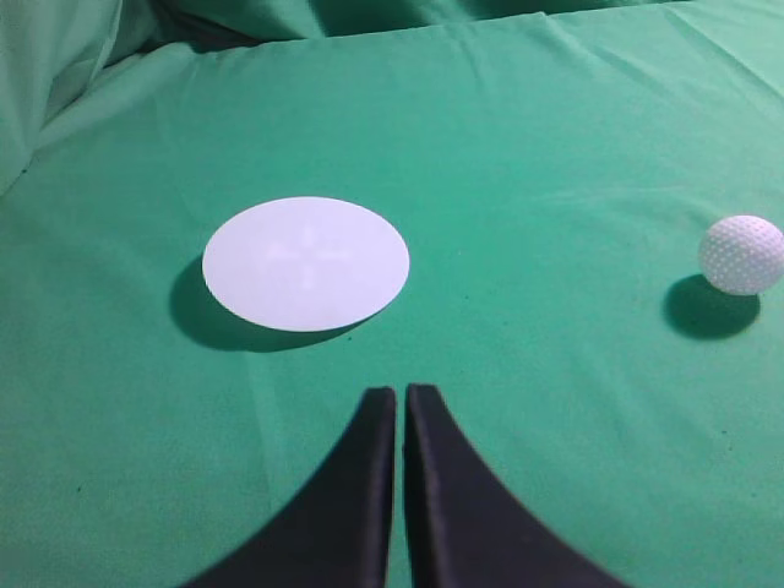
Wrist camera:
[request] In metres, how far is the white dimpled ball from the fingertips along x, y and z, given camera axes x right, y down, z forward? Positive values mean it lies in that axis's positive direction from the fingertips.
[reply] [0.164, -0.043, 0.168]
